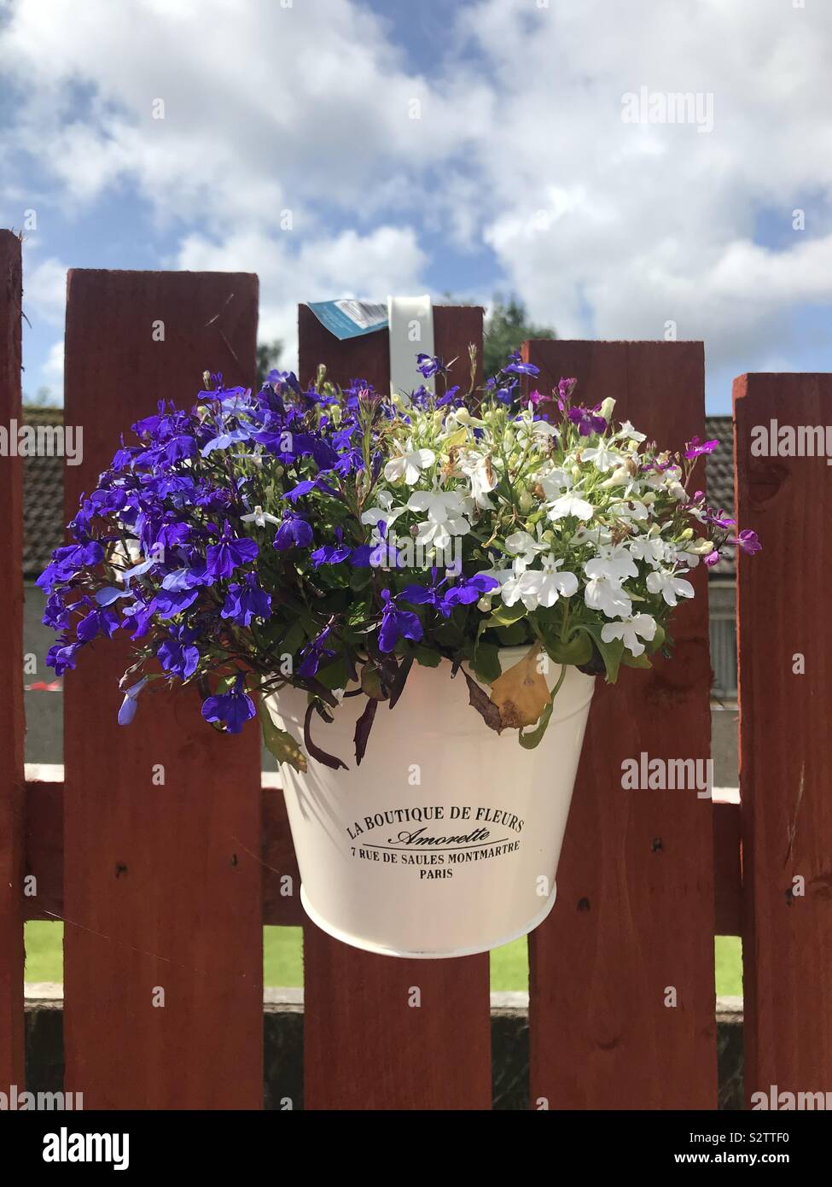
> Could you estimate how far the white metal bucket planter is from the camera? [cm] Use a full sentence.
The estimated depth of the white metal bucket planter from the camera is 46 centimetres.
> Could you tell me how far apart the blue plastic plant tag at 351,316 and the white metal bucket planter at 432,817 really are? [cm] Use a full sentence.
As the crow flies, the blue plastic plant tag at 351,316 to the white metal bucket planter at 432,817 is 28 centimetres.
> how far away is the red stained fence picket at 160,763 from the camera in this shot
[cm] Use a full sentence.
The distance from the camera to the red stained fence picket at 160,763 is 59 centimetres.
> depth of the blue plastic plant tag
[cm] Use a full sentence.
The distance between the lens and the blue plastic plant tag is 58 centimetres.
